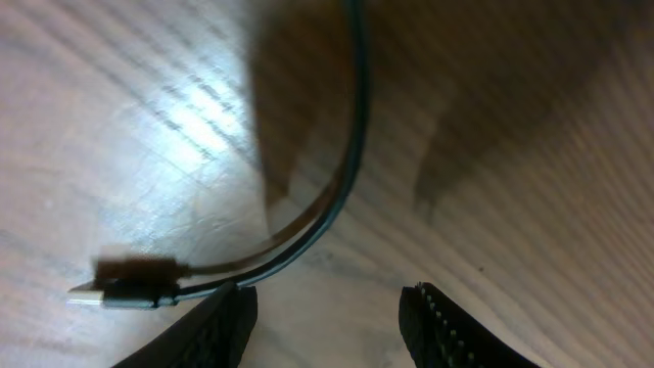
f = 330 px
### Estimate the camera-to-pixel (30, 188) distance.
10.3 centimeters

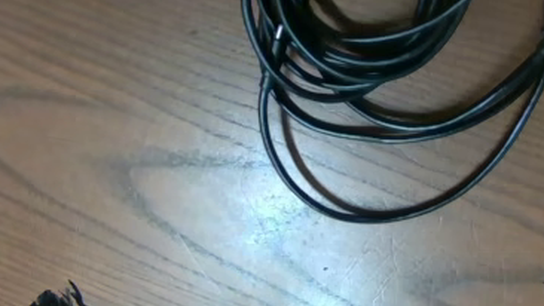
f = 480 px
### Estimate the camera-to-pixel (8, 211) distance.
32.5 centimeters

